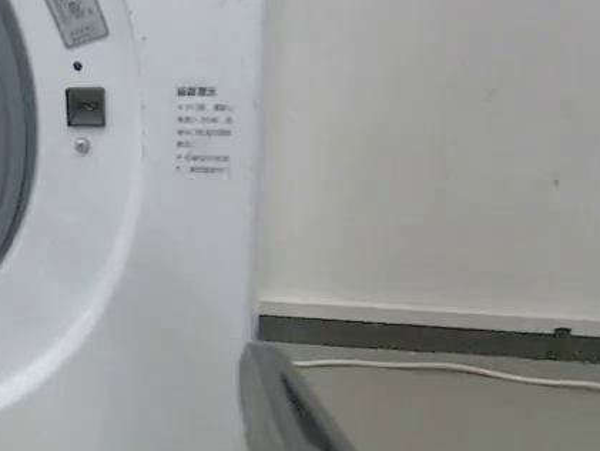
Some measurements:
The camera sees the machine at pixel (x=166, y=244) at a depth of 40.4 cm.
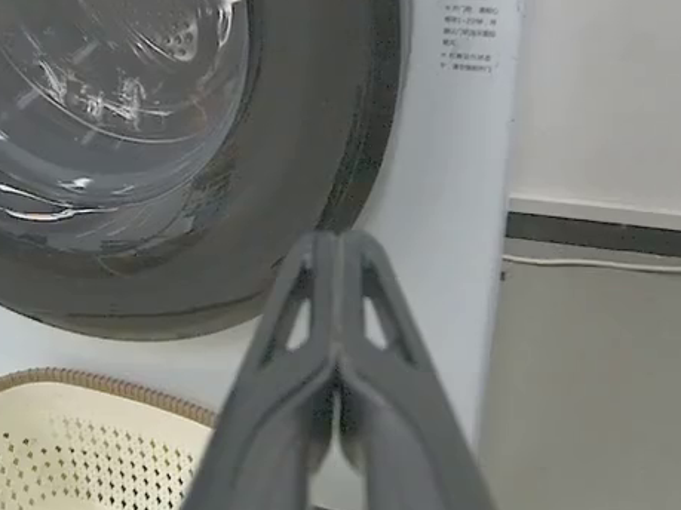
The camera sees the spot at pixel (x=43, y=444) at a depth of 67.5 cm.
